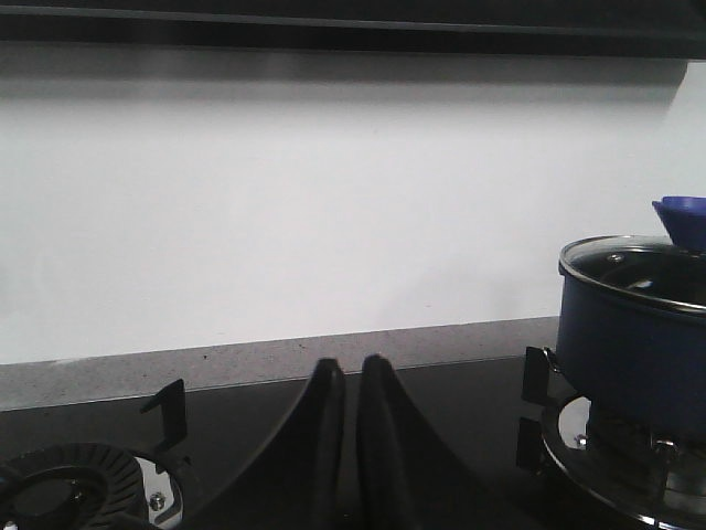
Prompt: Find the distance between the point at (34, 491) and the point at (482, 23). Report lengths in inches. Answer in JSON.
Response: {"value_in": 20}

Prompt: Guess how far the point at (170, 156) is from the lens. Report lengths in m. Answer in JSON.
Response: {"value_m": 0.53}

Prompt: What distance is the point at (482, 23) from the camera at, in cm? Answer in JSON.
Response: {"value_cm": 51}

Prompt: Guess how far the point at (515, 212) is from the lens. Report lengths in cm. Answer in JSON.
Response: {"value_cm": 63}

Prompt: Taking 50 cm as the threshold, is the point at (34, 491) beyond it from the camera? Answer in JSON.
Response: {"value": false}

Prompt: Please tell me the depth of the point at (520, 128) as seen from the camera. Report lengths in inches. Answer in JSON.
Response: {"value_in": 24}

